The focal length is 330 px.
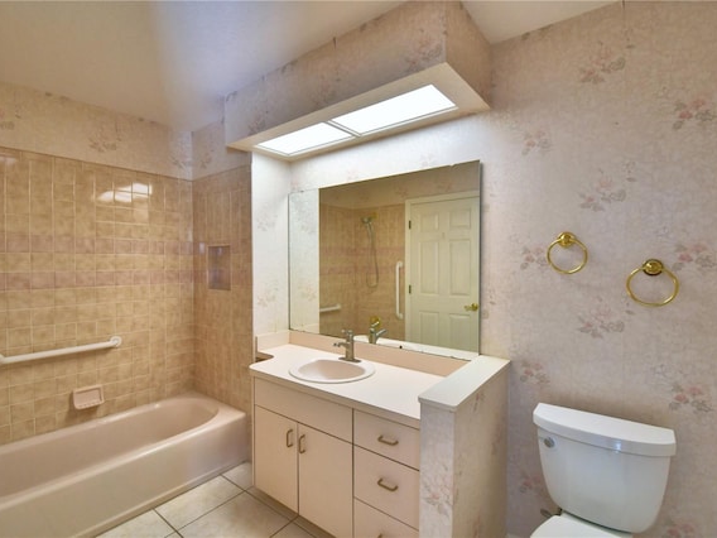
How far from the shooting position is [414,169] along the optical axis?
181 centimetres

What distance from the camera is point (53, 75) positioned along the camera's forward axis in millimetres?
1807

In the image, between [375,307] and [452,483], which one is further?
[375,307]

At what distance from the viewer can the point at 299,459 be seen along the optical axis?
64.1 inches

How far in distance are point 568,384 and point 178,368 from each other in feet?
8.62

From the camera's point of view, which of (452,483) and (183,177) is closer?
(452,483)

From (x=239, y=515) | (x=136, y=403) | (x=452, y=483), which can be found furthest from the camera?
(x=136, y=403)

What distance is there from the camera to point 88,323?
85.9 inches

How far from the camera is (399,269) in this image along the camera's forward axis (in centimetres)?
190

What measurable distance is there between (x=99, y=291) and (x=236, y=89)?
160 centimetres

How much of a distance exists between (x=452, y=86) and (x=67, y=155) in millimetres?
2303

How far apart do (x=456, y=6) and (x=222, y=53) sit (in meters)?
1.09

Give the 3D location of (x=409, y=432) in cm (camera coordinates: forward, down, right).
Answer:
(125, 62, 19)

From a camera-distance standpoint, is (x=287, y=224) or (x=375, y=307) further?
(x=287, y=224)

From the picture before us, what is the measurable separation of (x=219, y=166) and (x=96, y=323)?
53.2 inches

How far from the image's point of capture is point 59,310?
2.06 m

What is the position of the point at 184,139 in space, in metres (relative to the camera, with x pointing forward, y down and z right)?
(2.63, -1.02, -1.37)

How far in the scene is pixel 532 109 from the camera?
4.88ft

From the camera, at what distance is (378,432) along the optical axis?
4.41ft

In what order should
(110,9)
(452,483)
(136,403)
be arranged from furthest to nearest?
(136,403) > (110,9) > (452,483)

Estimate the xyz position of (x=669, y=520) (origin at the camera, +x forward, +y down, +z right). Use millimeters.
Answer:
(1249, 944, 1166)

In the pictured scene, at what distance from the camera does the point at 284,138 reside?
2006 mm

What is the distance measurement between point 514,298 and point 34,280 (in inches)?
105
